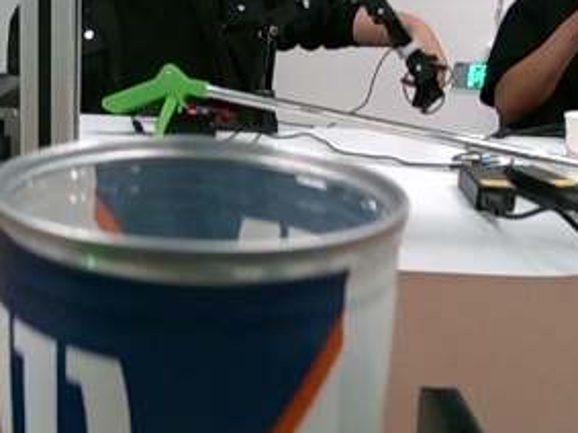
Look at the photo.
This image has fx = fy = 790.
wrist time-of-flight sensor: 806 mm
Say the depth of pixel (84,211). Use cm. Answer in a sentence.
Its depth is about 15.9 centimetres.
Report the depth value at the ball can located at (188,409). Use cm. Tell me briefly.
12.1 centimetres.
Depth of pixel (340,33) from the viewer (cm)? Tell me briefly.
About 152.6 centimetres from the camera.
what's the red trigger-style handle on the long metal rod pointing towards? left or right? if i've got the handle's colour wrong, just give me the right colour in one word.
green
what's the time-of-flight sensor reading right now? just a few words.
it reads 806 mm
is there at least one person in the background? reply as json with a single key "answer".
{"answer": "yes"}
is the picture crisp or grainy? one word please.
grainy
